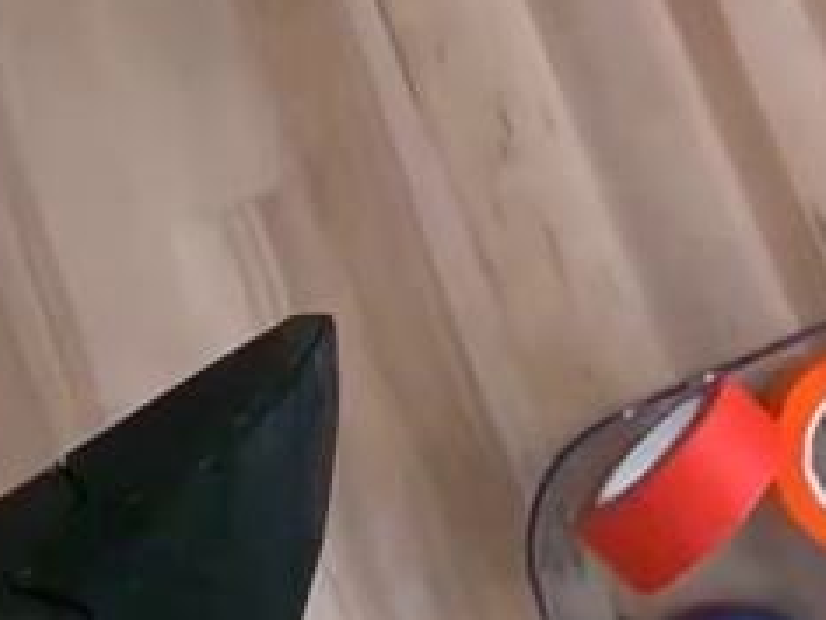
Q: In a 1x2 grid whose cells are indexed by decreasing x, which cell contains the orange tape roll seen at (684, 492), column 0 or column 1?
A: Column 0
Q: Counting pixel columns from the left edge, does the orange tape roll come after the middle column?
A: Yes
